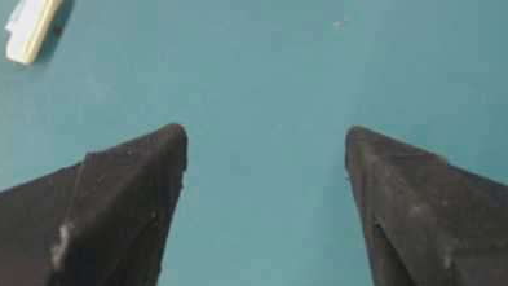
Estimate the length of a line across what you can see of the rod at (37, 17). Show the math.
Physical size ≈ 1.4 cm
Endpoints: (14, 7), (64, 30)
Apparent size = √((64 − 14)² + (30 − 7)²) = 55 px
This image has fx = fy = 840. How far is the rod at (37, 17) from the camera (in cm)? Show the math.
Distance from the camera = focal length × physical size ÷ apparent size = 840 × 1.4 ÷ 55 = 21.4 cm
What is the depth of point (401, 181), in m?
0.113
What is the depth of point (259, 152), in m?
0.236
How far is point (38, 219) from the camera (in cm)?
10.1
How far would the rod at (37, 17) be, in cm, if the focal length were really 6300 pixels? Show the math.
Distance from the camera = focal length × physical size ÷ apparent size = 6300 × 1.4 ÷ 55 = 160.4 cm
